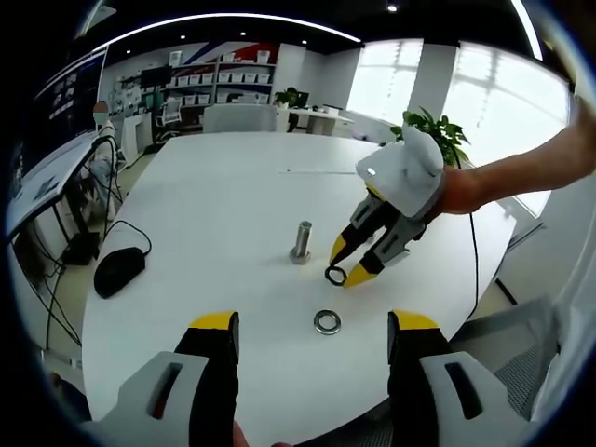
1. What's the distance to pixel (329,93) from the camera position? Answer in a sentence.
Pixel (329,93) sits about 4368mm away.
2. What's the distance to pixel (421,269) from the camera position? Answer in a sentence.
Pixel (421,269) sits about 345mm away.
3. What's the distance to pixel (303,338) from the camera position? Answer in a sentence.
Pixel (303,338) sits about 213mm away.
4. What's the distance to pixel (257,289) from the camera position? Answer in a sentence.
Pixel (257,289) sits about 258mm away.
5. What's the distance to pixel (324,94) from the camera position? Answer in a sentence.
Pixel (324,94) sits about 4530mm away.
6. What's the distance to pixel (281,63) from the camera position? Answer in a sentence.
Pixel (281,63) sits about 3566mm away.
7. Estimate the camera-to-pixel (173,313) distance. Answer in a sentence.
The camera is 194mm from pixel (173,313).
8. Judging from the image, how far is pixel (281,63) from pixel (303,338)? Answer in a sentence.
I'd say 5382mm.
